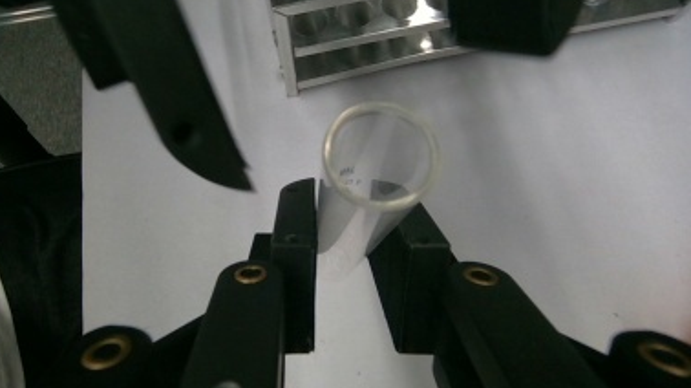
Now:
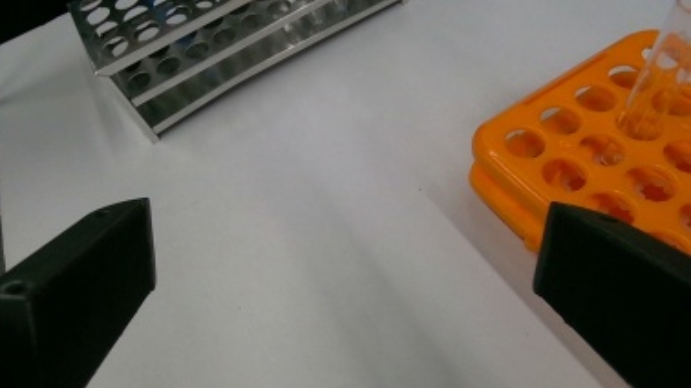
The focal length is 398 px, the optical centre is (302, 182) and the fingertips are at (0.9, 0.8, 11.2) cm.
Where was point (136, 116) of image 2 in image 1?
[288, 66]
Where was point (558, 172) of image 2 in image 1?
out of view
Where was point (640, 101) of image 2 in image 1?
out of view
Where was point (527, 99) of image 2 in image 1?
out of view
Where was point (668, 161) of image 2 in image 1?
out of view
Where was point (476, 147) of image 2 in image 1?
out of view
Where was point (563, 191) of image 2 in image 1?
out of view
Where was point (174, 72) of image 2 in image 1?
[362, 31]
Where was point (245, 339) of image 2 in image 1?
out of view
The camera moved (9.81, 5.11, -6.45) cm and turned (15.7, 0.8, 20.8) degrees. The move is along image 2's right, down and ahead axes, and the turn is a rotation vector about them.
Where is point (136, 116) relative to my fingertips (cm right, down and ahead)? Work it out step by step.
Same point in image 1: (288, 66)
Lens distortion: small
With the camera's turn undone = (288, 66) rotated by (-15.7, -0.8, -20.8) degrees = (264, 189)
Parallax in x = 264 − 136 = 128 px
Pixels from centre = 264 − 302 = -38 px
Depth = (focal length × move right − pixels from centre × move ahead) ÷ parallax = (398 × 9.81 − (-38) × (-6.45)) ÷ 128 = (3904.38 − 245.1) ÷ 128 = 3659.28 ÷ 128 = 28.6 cm
Right of the camera = (x − centre x) × depth ÷ focal length = (136 − 302) × 28.6 ÷ 398 = -11.9 cm
Down from the camera = (y − centre y) × depth ÷ focal length = (116 − 182) × 28.6 ÷ 398 = -4.7 cm
From the fingertips = (right, down, depth) − fingertips = (-11.9, -4.7, 28.6) − (0.9, 0.8, 11.2) = (-12.8, -5.5, 17.4) cm
Would closing now pinch that exact spot? no
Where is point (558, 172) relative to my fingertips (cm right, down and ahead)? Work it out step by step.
Same point in image 1: out of view, so can't triangulate
Depth by eye ≈ 18.1 cm
Right of the camera ≈ 11.8 cm
Down from the camera ≈ -0.4 cm
From the fingertips = (right, down, depth) − fingertips = (11.8, -0.4, 18.1) − (0.9, 0.8, 11.2) = (10.9, -1.2, 6.9) cm
Would closing now pinch that exact spot? no
